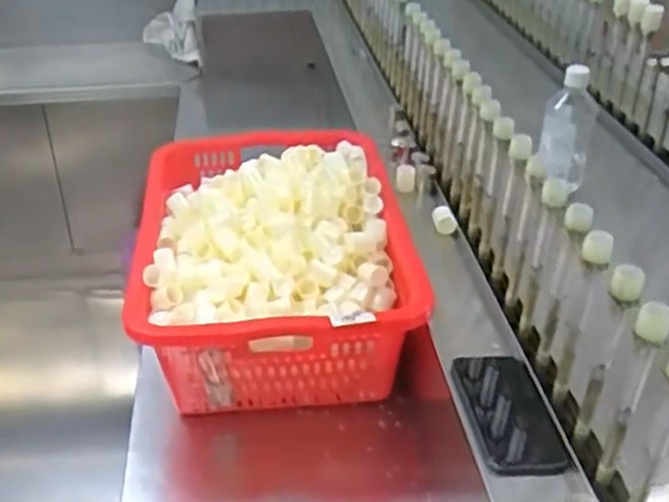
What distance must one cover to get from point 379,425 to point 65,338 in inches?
52.24

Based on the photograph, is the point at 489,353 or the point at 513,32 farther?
the point at 513,32

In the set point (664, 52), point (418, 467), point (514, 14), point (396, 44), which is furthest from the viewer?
point (514, 14)

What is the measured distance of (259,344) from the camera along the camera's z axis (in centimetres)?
84.2

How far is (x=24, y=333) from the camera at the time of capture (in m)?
1.997

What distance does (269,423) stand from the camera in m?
0.943

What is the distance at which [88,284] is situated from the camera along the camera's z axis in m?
2.253

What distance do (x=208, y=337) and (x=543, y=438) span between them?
389 mm

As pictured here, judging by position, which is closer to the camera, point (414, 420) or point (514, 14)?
point (414, 420)

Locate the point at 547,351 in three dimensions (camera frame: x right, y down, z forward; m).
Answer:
(0.205, 0.098, 0.745)

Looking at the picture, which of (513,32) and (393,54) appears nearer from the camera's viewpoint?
(393,54)

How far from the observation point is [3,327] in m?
2.011

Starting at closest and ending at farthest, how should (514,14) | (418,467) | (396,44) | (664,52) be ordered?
(418,467) → (664,52) → (396,44) → (514,14)

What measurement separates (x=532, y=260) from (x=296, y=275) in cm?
29.2

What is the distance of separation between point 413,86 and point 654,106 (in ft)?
1.216

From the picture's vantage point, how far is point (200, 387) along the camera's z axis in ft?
2.924

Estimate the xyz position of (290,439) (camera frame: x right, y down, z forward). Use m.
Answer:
(-0.055, 0.235, 0.927)

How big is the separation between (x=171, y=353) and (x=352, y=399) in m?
0.239

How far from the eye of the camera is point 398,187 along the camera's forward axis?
1.104m

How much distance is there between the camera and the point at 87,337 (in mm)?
1986

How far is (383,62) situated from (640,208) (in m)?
0.559

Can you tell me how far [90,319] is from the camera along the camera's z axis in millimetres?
2095

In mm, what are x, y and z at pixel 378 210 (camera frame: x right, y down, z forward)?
(59, -56, 1040)
